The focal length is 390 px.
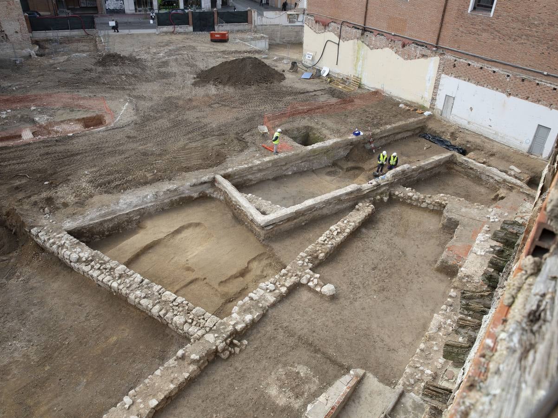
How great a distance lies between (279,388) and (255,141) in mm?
9581

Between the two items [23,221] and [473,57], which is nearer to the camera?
[23,221]

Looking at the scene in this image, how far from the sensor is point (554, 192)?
8.96 ft

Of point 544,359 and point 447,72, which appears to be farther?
point 447,72

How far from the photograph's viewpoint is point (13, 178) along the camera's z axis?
38.1 feet

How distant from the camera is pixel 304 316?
8064mm

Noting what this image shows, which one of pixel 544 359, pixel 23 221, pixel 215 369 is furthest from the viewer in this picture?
pixel 23 221

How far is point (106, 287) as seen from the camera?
8.48m

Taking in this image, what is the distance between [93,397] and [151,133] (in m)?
10.2

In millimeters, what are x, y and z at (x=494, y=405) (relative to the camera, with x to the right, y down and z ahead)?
(1319, 1202, 2338)

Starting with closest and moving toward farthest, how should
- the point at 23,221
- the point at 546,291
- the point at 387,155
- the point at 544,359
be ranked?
the point at 544,359 → the point at 546,291 → the point at 23,221 → the point at 387,155

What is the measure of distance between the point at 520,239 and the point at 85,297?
8434mm

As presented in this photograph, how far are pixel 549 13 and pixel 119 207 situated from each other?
50.5ft

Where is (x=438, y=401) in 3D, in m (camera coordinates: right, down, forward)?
(2.20, 2.65, 5.28)

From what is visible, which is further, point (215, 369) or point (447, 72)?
point (447, 72)

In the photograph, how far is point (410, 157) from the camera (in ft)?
49.2

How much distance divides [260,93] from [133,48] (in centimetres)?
1130

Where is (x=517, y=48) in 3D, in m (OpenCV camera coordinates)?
(8.88, -5.95, 14.22)

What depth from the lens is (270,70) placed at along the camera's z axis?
71.2ft

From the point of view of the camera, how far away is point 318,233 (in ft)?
35.2

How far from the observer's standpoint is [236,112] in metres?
17.0

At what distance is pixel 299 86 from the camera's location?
21066 millimetres

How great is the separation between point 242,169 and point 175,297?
5296 millimetres
